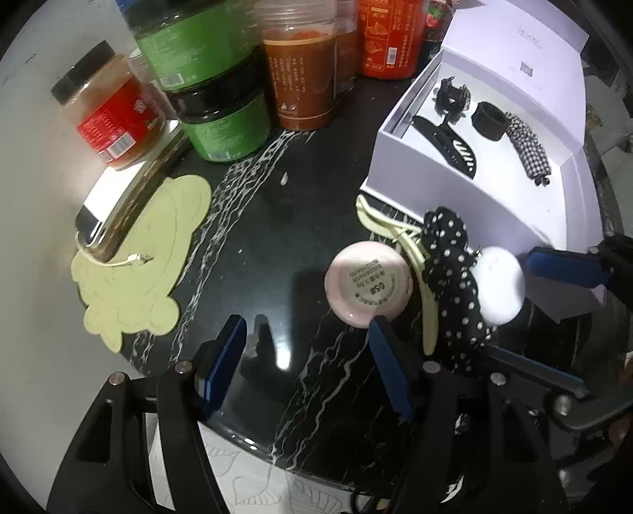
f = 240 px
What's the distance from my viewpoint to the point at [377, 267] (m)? About 0.133 m.
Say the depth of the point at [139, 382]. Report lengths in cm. About 6.4 cm.
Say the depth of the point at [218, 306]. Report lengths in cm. About 15.9 cm.
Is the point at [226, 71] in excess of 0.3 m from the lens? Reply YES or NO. NO.
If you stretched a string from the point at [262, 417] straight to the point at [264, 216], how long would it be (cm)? About 14.4 cm.
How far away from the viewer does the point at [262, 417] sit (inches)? About 5.2 in.
